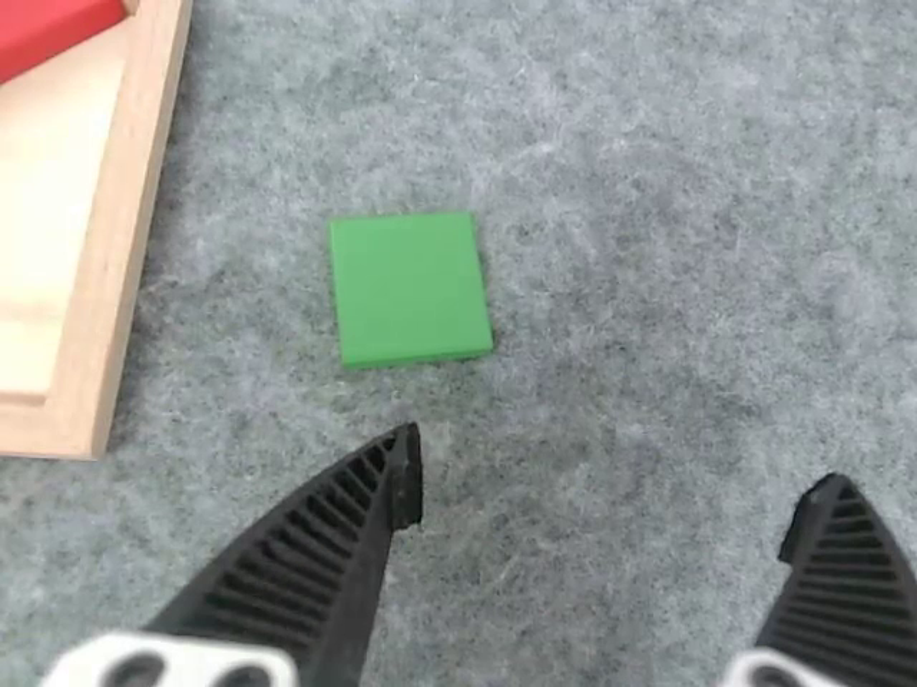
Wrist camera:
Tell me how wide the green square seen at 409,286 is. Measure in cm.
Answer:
About 3.6cm across.
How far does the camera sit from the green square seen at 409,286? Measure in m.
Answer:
The camera is 0.156m from the green square seen at 409,286.
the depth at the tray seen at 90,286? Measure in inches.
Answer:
Somewhere near 5.7in.
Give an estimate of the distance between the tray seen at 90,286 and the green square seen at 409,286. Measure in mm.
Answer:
Around 70mm, point to point.
